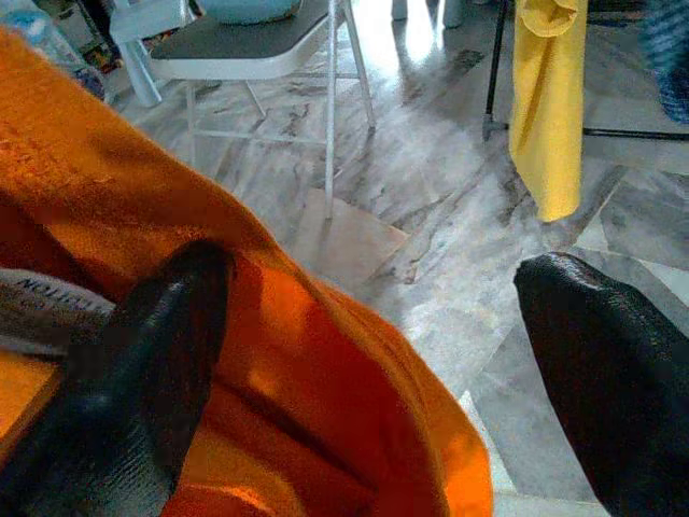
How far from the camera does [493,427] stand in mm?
700

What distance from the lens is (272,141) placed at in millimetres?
1265

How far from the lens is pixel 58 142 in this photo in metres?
0.076

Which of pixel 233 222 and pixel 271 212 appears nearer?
pixel 233 222

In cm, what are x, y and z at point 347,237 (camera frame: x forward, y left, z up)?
(99.0, -0.8, 3.6)

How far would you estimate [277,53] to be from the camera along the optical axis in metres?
0.806

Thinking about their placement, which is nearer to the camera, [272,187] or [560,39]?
[560,39]

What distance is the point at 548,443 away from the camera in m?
0.672

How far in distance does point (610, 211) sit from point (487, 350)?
0.432m

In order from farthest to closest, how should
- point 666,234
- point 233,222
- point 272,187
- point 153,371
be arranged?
point 272,187 → point 666,234 → point 233,222 → point 153,371

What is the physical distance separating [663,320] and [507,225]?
93.0 centimetres

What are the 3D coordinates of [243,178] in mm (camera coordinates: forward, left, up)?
(1169, 266, 201)

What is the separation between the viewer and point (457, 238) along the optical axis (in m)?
0.942

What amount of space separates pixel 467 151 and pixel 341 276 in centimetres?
47.9

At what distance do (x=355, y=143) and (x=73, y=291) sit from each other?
1.157 metres

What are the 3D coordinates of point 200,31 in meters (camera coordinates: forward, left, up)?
(0.933, 0.305, 0.474)

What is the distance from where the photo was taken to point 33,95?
7.0 cm

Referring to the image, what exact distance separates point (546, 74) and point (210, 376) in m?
0.738

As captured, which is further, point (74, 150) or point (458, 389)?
point (458, 389)

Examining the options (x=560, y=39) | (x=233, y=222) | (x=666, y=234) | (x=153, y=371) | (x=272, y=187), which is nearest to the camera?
(x=153, y=371)

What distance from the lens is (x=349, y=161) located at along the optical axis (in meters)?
1.154

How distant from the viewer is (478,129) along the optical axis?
3.805 ft

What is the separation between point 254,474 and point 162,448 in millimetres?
46
